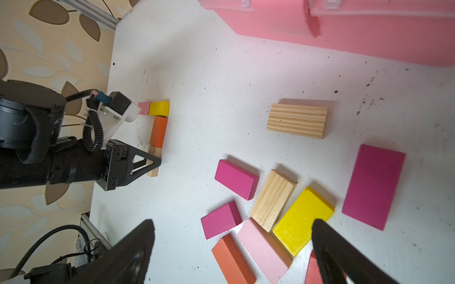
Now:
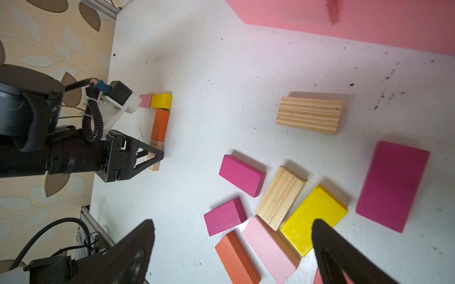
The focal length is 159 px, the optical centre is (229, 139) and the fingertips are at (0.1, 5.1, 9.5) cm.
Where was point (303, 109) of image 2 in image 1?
[292, 115]
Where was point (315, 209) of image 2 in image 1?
[304, 210]
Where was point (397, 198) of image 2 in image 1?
[378, 197]
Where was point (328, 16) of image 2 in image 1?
[309, 30]
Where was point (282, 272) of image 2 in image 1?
[275, 272]
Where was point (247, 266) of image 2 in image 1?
[243, 268]
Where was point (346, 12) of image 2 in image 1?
[326, 26]
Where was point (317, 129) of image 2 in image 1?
[305, 134]
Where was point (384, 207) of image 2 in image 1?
[367, 206]
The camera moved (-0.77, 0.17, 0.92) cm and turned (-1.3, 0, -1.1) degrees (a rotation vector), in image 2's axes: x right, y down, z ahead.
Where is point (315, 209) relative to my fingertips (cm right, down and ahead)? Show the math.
Same point in image 1: (304, 210)
Lens distortion: small
With the camera's turn undone = (304, 210) rotated by (1.3, 0, 1.1) degrees = (302, 207)
Disparity in x = 302 - 315 = -13 px
Pixels from centre = 302 - 229 = 73 px
Depth = (focal length * move right - pixels from centre * move ahead) / disparity = (159 * (-0.77) - 73 * 0.92) / (-13) = (-122.43 - 67.16) / (-13) = -189.59 / (-13) = 14.6 cm
Right of the camera: about 7.9 cm
Down from the camera: about 5.9 cm
Offset = (right, down, depth) - fingertips = (7.9, 5.9, 14.6) - (0.1, 5.1, 9.5) = (7.8, 0.8, 5.1) cm
Between the fingers? no
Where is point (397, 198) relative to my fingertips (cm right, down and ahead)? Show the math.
Same point in image 1: (378, 197)
Lens distortion: small
With the camera's turn undone = (378, 197) rotated by (1.3, 0, 1.1) degrees = (376, 196)
Disparity in x = 376 - 397 = -21 px
Pixels from centre = 376 - 229 = 147 px
Depth = (focal length * move right - pixels from centre * move ahead) / disparity = (159 * (-0.77) - 147 * 0.92) / (-21) = (-122.43 - 135.24) / (-21) = -257.67 / (-21) = 12.3 cm
Right of the camera: about 13.0 cm
Down from the camera: about 4.2 cm
Offset = (right, down, depth) - fingertips = (13.0, 4.2, 12.3) - (0.1, 5.1, 9.5) = (12.9, -0.9, 2.8) cm
Between the fingers? no
